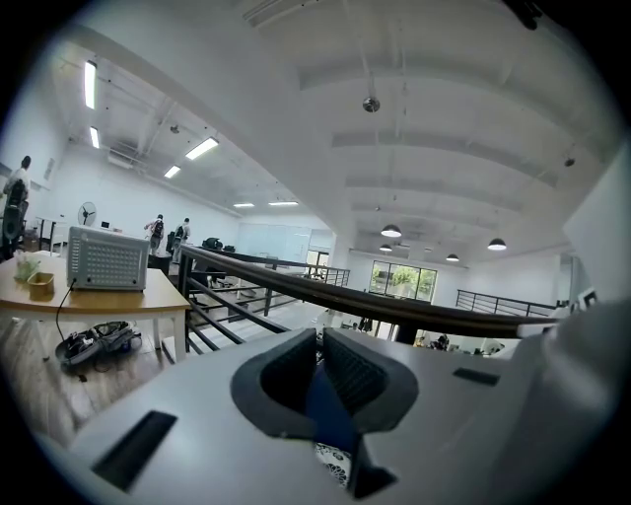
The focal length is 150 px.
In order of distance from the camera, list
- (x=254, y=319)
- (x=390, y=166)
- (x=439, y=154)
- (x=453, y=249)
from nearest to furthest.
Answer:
(x=254, y=319) → (x=439, y=154) → (x=390, y=166) → (x=453, y=249)

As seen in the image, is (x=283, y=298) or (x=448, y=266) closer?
(x=283, y=298)

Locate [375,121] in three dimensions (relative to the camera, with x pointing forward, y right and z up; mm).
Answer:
(2010, 1026, 2340)

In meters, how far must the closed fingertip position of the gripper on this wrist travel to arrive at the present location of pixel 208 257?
0.96

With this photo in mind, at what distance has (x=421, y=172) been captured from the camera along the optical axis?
2772 millimetres

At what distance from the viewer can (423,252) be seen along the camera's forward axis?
528.0cm

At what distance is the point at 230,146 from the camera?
261.4cm

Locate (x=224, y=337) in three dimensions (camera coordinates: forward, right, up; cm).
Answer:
(129.2, -96.6, -87.3)

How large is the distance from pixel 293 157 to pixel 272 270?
2095mm

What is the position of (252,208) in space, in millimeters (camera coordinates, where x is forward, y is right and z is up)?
(5208, -2396, 1720)

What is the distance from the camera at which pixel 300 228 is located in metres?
4.99

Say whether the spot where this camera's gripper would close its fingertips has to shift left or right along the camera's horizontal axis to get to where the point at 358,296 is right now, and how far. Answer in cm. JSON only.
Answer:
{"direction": "right", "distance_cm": 12.7}

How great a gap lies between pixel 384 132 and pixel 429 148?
37.12 inches

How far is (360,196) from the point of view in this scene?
166.59 inches

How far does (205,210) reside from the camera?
4648 mm

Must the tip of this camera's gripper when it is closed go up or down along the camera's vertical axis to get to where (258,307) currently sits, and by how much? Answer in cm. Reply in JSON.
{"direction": "down", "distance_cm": 74.0}

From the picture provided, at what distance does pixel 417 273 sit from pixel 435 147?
5044 mm

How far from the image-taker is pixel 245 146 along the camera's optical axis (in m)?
1.33

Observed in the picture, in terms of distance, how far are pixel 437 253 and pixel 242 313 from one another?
7047 millimetres

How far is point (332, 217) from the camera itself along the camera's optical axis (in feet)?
12.72

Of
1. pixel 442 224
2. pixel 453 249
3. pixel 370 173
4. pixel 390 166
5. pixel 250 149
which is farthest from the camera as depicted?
pixel 453 249

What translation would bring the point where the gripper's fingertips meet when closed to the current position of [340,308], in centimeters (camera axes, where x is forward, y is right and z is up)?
(37.2, 7.2, -12.8)

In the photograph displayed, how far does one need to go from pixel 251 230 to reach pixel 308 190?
353.5 centimetres

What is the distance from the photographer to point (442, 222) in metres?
4.08

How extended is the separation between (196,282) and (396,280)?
6.61 m

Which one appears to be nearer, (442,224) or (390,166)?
(390,166)
